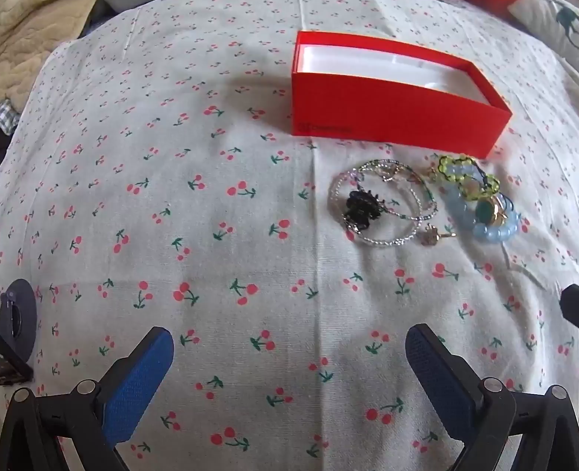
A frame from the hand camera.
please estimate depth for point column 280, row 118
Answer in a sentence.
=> I'd estimate 8.4 inches.
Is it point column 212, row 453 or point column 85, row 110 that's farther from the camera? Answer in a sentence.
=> My answer is point column 85, row 110.
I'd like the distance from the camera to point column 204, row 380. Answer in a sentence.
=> It's about 4.7 inches away.
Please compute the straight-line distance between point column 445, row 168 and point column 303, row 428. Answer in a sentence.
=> My estimate is 7.5 inches.
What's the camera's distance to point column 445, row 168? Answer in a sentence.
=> It's roughly 6.8 inches from the lens.
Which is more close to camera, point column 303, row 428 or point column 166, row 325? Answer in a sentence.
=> The closer one is point column 303, row 428.
